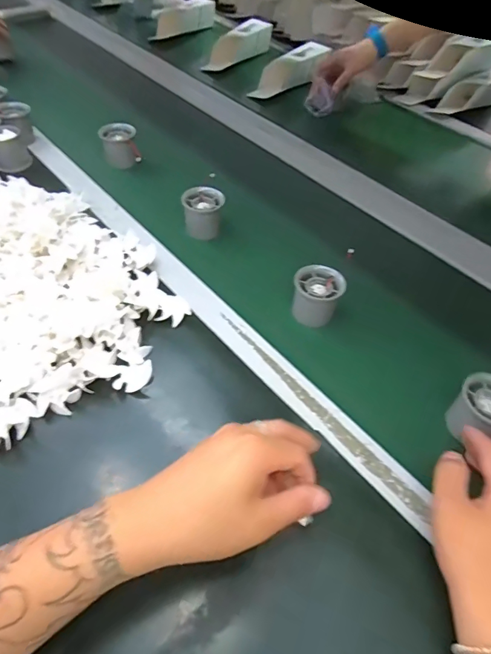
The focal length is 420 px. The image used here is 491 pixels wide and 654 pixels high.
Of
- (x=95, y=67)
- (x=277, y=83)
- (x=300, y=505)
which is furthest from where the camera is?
(x=95, y=67)

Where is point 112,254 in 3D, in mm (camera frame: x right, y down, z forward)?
(-170, -93, 537)

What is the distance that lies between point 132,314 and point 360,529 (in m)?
0.32

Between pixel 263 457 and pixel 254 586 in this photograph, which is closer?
pixel 263 457

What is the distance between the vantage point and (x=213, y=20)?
116.5cm

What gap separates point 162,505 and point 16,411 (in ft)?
0.73

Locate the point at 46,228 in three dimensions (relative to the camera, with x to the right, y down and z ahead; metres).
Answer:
(-0.238, -0.119, 0.505)

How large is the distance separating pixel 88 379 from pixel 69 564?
212 millimetres

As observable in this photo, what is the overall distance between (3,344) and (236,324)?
0.25 meters

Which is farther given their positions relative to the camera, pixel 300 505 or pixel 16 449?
pixel 16 449

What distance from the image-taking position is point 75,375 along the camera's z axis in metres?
0.42

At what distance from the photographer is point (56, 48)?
126.1 centimetres

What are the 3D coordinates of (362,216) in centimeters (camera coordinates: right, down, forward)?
(16.5, -15.5, 59.2)

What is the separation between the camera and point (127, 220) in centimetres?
60.1

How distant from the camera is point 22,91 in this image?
105.0 centimetres

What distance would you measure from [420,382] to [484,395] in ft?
0.55

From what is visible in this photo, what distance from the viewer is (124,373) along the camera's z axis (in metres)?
0.44

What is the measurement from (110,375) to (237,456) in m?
0.22

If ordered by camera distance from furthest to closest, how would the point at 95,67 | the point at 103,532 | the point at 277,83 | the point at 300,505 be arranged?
1. the point at 95,67
2. the point at 277,83
3. the point at 300,505
4. the point at 103,532

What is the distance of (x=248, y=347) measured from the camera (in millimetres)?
481

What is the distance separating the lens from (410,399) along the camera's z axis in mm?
580

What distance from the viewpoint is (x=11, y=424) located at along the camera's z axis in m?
0.40

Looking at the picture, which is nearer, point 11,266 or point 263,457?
point 263,457
